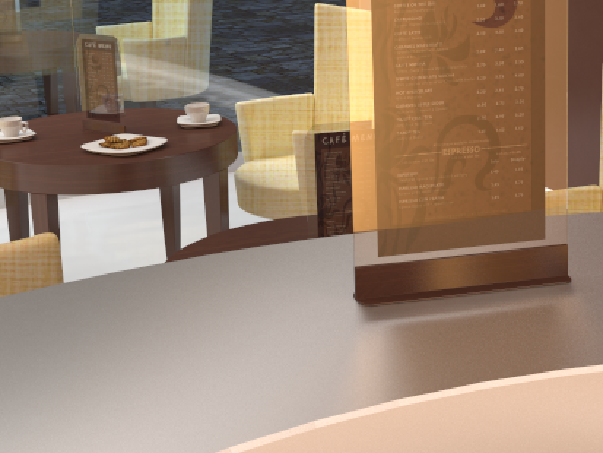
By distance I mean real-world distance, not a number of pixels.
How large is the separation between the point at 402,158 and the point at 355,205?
0.24 feet

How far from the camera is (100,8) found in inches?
239

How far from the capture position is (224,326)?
1.42m

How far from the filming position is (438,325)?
1.40 metres

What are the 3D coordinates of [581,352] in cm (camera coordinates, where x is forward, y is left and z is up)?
(132, -28, -13)

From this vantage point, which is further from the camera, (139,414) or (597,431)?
(597,431)

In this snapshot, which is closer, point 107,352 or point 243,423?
point 243,423

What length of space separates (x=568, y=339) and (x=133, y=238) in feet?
14.1

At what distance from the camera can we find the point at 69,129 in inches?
176

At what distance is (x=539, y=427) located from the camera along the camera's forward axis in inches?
50.5

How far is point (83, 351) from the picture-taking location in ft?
4.50

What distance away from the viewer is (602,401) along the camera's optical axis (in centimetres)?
129

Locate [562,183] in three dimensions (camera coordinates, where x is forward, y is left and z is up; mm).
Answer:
(1504, -303, 50)

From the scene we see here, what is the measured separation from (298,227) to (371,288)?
176 cm

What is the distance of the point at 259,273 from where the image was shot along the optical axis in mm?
1588

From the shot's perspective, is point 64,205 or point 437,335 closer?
point 437,335

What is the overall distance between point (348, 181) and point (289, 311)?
142 centimetres

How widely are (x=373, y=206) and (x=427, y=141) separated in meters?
0.10

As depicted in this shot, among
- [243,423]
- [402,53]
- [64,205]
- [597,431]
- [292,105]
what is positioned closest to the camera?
[243,423]

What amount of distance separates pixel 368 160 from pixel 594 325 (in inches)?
11.8

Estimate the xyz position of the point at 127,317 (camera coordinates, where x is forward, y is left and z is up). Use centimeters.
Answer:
(146, 19, -10)

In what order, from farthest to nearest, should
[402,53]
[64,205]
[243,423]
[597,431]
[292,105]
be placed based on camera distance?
[64,205] → [292,105] → [402,53] → [597,431] → [243,423]

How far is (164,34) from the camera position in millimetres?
6247
